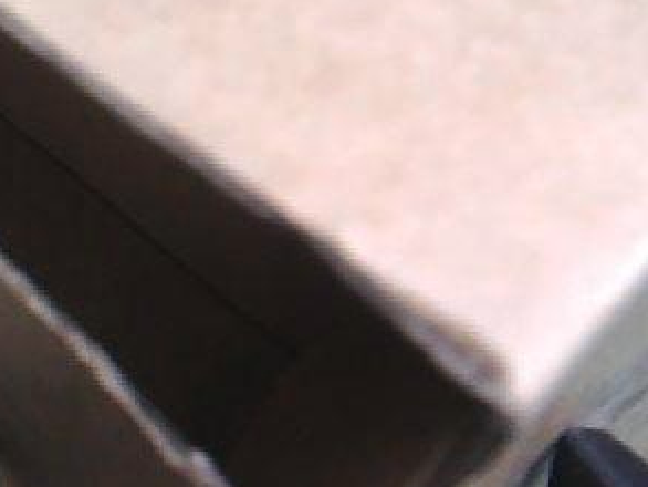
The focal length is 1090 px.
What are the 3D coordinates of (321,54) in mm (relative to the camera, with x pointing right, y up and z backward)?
(0, 18, -101)

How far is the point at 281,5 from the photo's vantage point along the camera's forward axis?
0.346 feet

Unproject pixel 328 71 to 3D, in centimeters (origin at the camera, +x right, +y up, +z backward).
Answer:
(0.0, 1.6, -10.0)

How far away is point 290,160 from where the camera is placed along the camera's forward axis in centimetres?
9.1

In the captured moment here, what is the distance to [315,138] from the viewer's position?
9.4 centimetres

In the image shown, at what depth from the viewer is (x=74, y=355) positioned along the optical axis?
93 millimetres

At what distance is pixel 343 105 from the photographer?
0.097 meters

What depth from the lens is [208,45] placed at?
3.94 inches

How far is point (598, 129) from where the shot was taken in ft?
0.321

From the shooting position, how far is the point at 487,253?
0.287 feet

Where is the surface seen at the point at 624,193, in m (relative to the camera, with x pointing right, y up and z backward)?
(0.025, 0.004, -0.093)

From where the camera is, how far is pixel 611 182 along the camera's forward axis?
0.094 m
